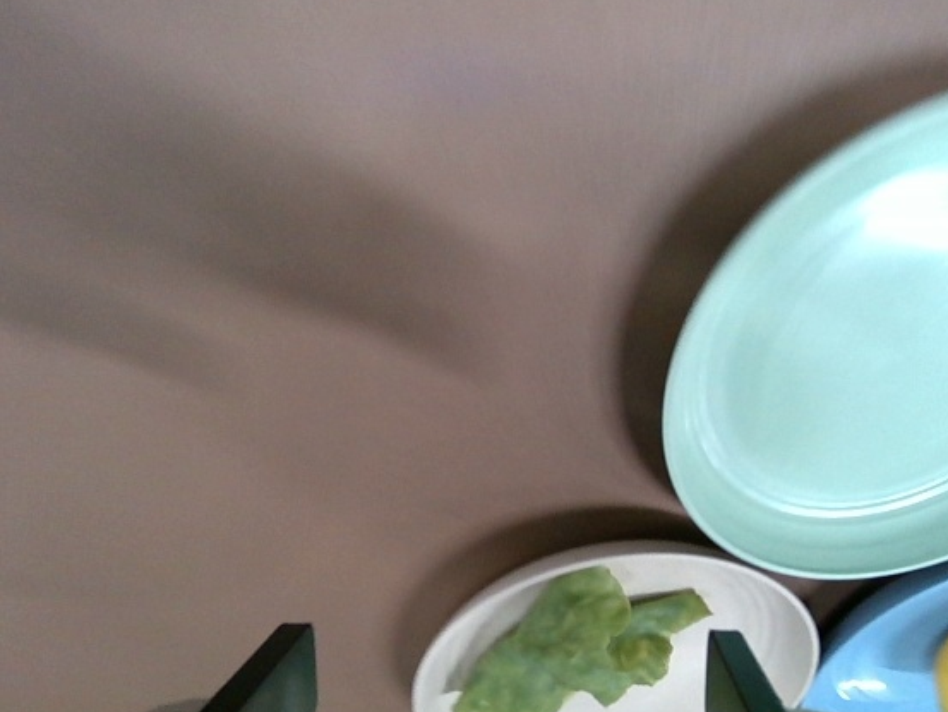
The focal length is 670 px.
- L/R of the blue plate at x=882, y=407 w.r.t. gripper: right
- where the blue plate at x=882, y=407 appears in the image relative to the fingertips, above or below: above
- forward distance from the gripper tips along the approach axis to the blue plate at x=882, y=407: 9.8cm
